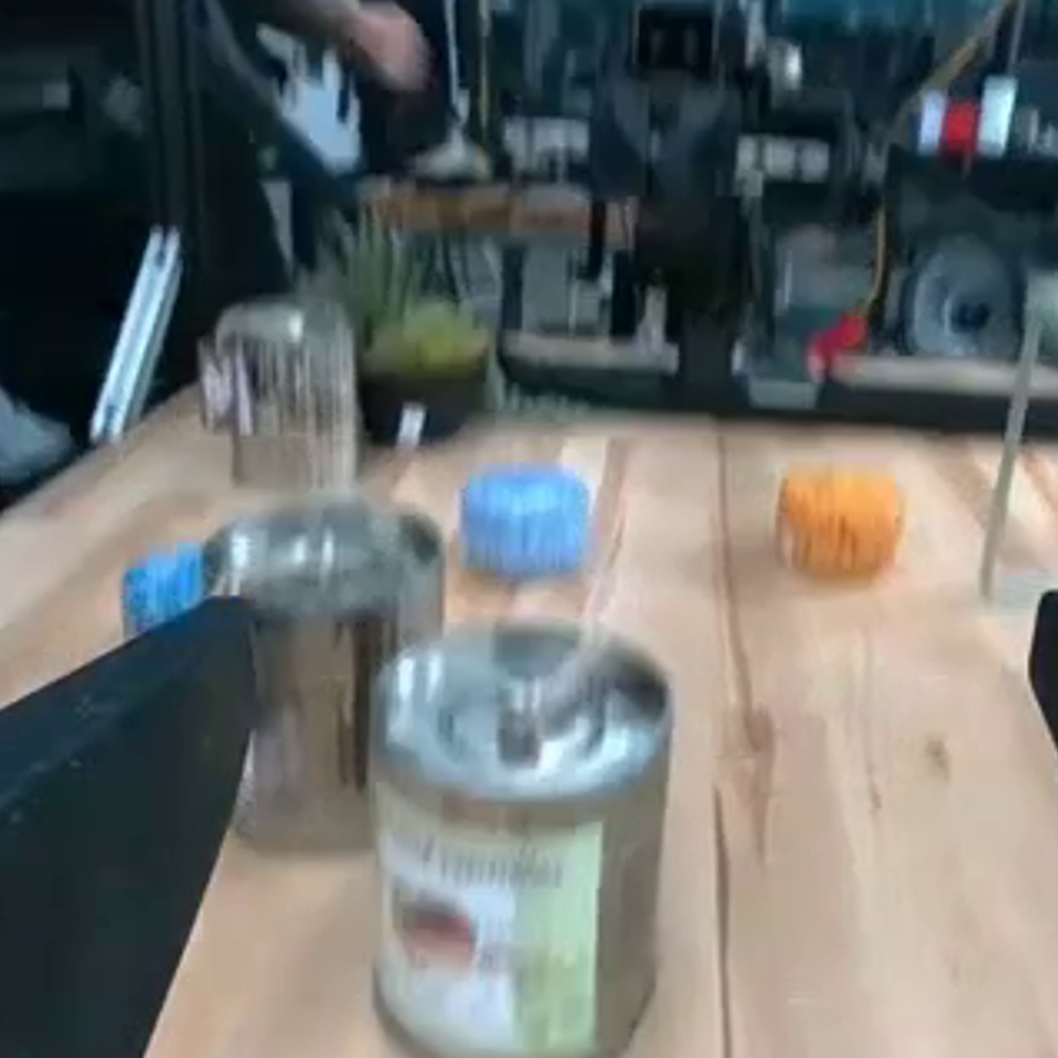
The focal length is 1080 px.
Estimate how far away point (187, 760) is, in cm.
9.0
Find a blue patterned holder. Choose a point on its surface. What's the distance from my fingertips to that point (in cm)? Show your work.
Where the fingertips would meet: pixel (676, 656), depth ≈ 10.9 cm
Blue patterned holder: pixel (527, 504), depth ≈ 50.6 cm
Ahead = object depth - fingertip depth = 50.6 - 10.9 = 39.7 cm
Right of the fingertips ≈ -3.1 cm
Down from the fingertips ≈ -0.4 cm
Straight-line distance = √(ahead² + right² + down²) = √(39.7² + (-3.1)² + (-0.4)²) = 39.8 cm
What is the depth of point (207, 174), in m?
0.735
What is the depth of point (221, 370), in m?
0.589
